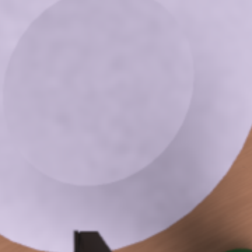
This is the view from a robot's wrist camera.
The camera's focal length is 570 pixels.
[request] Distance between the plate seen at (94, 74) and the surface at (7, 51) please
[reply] Approximately 6.8 cm.
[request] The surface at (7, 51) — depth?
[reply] Approximately 38.4 cm.
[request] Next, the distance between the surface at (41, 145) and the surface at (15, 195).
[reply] Approximately 4.2 cm.
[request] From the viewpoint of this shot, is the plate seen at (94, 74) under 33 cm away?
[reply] No.
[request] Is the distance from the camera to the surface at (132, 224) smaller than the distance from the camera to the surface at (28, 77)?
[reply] No.
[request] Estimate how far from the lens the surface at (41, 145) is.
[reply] Approximately 41.7 cm.
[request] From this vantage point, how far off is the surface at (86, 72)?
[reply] Approximately 41.4 cm.
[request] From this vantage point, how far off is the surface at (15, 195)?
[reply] Approximately 41.4 cm.
